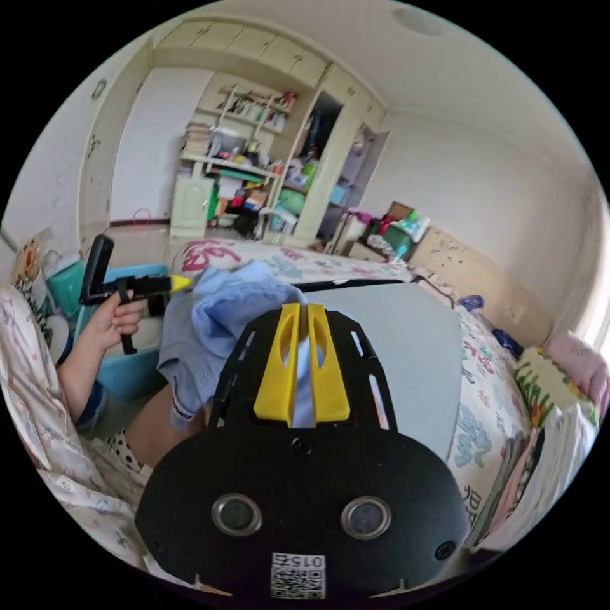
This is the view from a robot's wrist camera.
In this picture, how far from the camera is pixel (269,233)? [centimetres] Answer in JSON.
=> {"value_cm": 279.8}
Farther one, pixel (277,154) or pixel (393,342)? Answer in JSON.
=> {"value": "pixel (277,154)"}
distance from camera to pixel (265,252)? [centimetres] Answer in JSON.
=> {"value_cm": 80.4}
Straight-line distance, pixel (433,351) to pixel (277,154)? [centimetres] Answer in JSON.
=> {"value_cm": 323.6}
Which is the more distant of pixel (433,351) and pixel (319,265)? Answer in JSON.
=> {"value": "pixel (319,265)"}
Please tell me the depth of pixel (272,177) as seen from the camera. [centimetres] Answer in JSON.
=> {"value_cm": 229.4}
